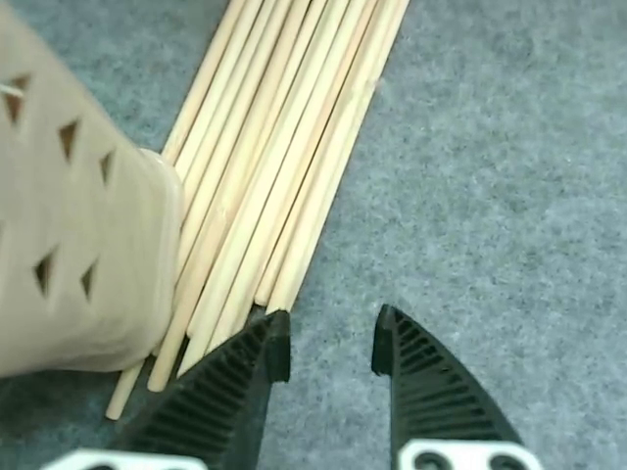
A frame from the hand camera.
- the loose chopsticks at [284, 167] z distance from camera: 0.165 m.
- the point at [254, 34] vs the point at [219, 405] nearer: The point at [219, 405].
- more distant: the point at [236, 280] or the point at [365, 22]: The point at [365, 22].
